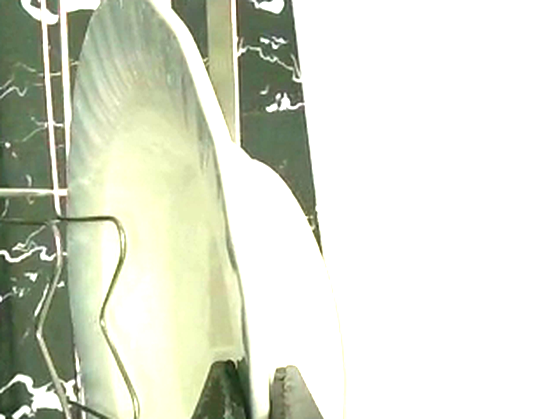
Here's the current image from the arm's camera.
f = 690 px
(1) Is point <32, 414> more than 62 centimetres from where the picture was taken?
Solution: no
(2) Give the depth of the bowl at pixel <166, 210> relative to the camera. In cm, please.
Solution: 20.3 centimetres
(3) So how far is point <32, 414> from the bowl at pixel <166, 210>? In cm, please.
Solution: 17.0 centimetres
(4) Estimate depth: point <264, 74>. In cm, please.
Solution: 46.3 centimetres
